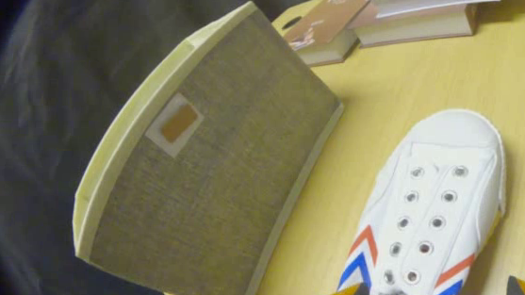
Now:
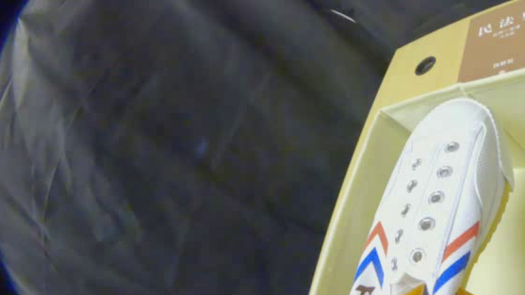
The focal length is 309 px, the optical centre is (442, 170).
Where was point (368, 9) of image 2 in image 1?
out of view
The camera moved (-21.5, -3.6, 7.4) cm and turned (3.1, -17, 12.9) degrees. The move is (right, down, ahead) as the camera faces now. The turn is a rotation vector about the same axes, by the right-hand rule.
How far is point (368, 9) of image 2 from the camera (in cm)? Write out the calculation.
Match in image 1: out of view, so can't triangulate
Depth ~ 78.5 cm
